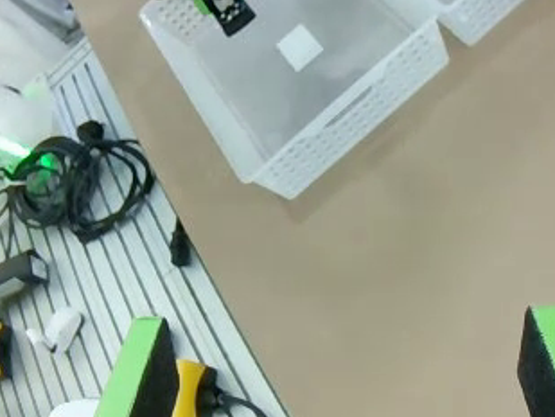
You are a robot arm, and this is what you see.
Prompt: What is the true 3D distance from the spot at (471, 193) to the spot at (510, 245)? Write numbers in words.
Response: six centimetres

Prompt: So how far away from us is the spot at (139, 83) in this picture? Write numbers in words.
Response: seventy-seven centimetres

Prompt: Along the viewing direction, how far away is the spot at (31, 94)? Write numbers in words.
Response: one hundred ten centimetres

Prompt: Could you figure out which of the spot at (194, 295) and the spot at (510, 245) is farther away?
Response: the spot at (194, 295)

